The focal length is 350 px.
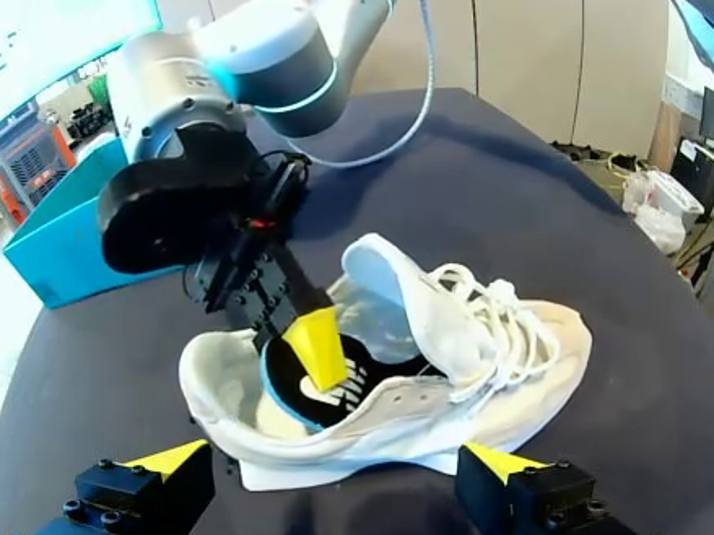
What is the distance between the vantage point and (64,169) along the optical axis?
216.4cm

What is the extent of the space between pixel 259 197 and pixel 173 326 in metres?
0.241

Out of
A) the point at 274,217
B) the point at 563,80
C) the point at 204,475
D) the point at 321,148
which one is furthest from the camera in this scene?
the point at 563,80

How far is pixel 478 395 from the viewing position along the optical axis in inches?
6.81

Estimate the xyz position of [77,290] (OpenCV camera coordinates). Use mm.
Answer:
(-416, 17, 390)

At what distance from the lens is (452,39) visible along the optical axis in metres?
1.714

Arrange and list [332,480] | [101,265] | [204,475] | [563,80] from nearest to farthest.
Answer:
[204,475], [332,480], [101,265], [563,80]

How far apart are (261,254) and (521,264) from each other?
284 millimetres

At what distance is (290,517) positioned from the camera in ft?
0.622

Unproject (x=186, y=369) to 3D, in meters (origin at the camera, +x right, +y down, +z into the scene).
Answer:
(-0.089, 0.052, 0.158)

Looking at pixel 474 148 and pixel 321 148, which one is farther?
pixel 321 148

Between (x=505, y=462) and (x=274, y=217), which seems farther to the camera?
(x=274, y=217)

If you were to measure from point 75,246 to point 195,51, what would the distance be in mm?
299

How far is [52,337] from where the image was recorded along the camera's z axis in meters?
0.353

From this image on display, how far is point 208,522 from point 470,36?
93.13 inches

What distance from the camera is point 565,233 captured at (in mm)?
380

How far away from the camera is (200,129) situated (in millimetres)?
198

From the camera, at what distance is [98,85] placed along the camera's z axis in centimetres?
445.4

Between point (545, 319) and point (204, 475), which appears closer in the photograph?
point (204, 475)

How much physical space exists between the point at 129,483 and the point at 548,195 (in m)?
0.539

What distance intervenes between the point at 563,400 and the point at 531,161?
18.10 inches

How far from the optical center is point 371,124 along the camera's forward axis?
69.8cm

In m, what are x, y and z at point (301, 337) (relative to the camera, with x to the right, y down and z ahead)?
(-0.027, 0.034, 0.164)
